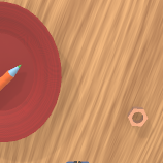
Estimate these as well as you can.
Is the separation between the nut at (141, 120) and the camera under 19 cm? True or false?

false

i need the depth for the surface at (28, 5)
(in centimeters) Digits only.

33.2

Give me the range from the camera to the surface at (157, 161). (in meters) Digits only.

0.343

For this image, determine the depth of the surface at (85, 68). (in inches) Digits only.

13.2

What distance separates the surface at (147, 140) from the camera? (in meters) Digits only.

0.340

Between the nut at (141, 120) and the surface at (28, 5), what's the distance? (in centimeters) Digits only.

24.1

